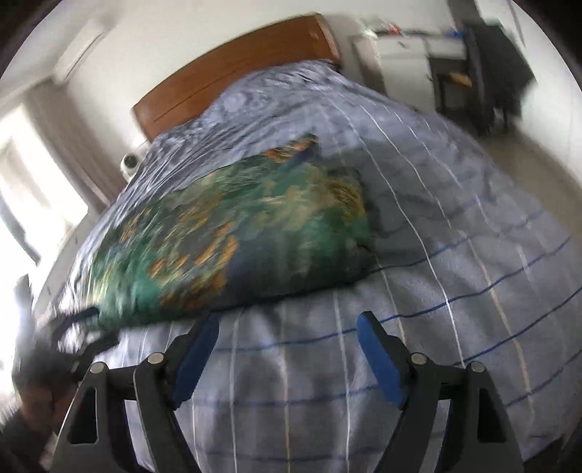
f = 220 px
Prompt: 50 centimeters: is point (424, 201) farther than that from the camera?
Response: nope

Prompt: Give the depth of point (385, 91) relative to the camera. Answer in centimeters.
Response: 118.5 centimeters

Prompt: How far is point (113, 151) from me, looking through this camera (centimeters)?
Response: 186.6 centimeters

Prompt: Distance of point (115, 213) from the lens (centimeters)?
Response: 85.8 centimeters

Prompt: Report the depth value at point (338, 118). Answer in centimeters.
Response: 49.1 centimeters

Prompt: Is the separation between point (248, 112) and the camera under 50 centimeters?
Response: nope

